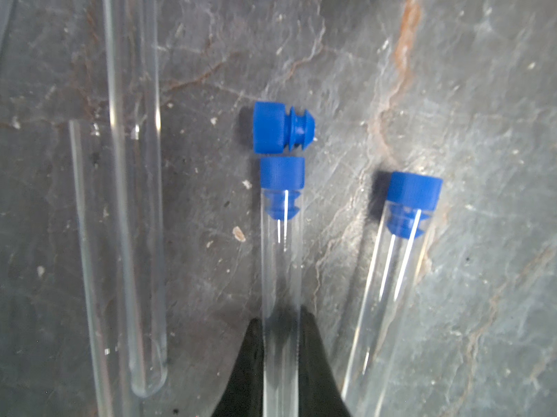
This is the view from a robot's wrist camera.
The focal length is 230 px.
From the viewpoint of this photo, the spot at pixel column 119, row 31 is 83 mm away.
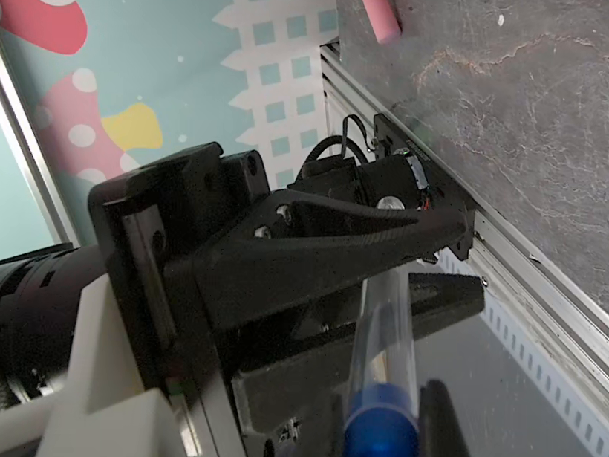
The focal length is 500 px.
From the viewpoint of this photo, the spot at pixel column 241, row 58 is 725 mm away.
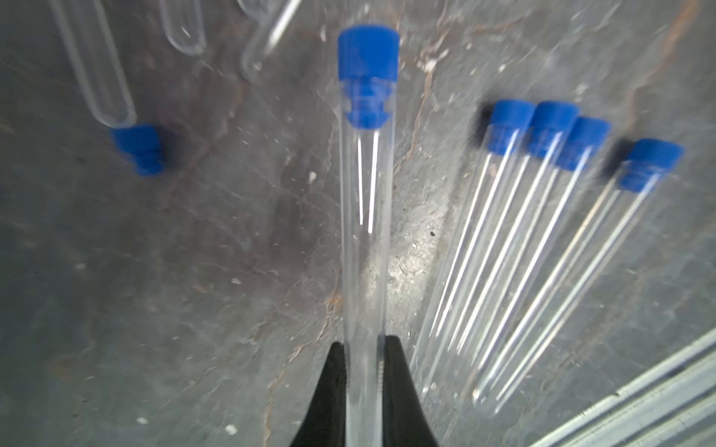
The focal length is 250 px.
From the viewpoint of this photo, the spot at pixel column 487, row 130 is 112 mm away.
